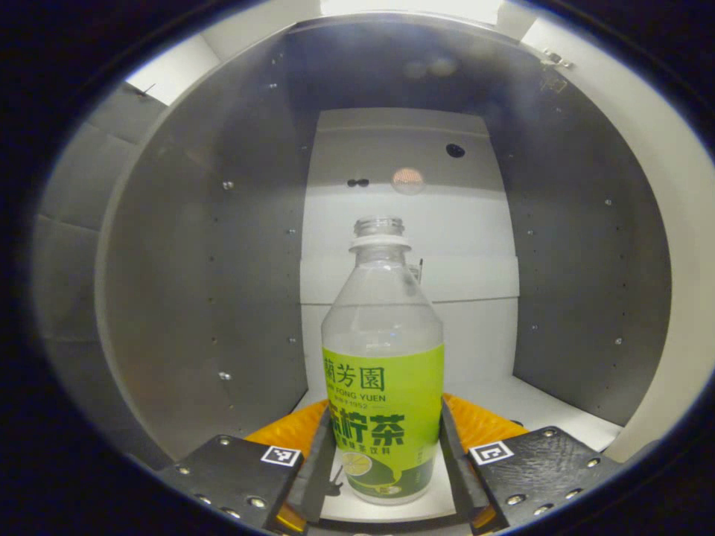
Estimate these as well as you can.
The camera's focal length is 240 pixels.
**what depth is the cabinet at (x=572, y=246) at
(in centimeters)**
20.6

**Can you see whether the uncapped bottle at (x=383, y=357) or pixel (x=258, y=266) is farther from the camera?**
pixel (x=258, y=266)

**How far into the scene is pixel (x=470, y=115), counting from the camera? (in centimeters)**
40.6

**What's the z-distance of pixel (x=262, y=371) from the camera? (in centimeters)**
23.4

